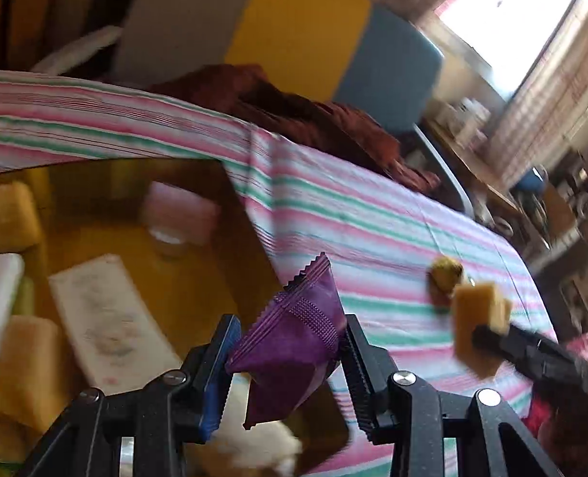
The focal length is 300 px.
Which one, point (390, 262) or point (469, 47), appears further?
point (469, 47)

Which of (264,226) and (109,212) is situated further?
(264,226)

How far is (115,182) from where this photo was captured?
0.244 meters

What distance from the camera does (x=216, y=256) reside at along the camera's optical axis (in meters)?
0.274

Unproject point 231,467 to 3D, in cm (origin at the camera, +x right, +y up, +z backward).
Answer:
(-3.4, -12.6, -12.4)

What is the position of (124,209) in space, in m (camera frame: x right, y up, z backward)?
(-0.168, 0.029, -0.260)

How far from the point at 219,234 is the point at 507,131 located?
1.720m

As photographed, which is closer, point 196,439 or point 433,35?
point 196,439

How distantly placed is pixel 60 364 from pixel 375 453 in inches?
9.95

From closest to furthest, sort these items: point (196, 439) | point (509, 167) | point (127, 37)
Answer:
point (196, 439) → point (127, 37) → point (509, 167)

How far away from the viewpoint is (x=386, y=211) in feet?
1.599

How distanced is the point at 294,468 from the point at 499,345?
162mm

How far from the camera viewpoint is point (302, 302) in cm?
10.2

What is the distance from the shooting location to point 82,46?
1.620ft

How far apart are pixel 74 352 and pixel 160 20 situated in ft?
3.174

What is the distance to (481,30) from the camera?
3.382 ft

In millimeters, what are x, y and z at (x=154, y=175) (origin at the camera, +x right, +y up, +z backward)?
(-135, 62, -261)

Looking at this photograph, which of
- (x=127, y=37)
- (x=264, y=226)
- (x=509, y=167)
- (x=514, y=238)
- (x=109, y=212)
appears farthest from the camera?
(x=514, y=238)

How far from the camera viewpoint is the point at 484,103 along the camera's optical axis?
4.212 feet

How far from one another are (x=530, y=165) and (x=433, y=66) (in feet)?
3.550

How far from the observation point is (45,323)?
0.123m

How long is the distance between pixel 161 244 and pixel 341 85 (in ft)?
2.947

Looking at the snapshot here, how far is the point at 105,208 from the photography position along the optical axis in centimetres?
25.1
